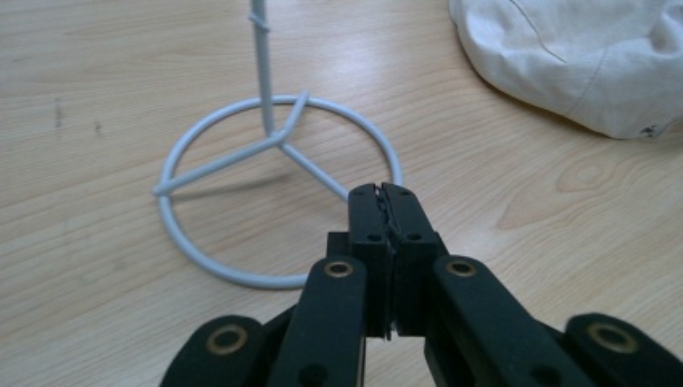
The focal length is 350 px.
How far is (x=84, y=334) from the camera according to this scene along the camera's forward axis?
5.76 inches

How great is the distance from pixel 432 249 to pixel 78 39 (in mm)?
321

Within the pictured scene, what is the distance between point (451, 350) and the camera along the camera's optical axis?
0.069 m

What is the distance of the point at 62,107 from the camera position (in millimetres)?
224

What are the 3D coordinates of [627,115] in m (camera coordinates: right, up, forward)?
(0.196, 0.054, 0.238)

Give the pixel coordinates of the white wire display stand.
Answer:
(266, 145)

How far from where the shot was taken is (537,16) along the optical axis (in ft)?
0.800

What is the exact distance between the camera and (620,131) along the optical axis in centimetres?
24.4

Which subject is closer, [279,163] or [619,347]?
[619,347]

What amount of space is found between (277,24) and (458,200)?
220 millimetres

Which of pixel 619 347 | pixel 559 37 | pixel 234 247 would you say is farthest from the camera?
pixel 559 37

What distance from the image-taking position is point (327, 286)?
0.221 feet

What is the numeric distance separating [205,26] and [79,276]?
0.734 feet

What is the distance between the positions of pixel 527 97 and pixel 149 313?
276 millimetres

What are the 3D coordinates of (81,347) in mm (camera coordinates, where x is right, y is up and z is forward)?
(-108, -63, 143)

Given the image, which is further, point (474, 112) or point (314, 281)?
point (474, 112)

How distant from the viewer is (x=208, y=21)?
299 millimetres

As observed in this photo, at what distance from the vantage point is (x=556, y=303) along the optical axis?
6.79 inches
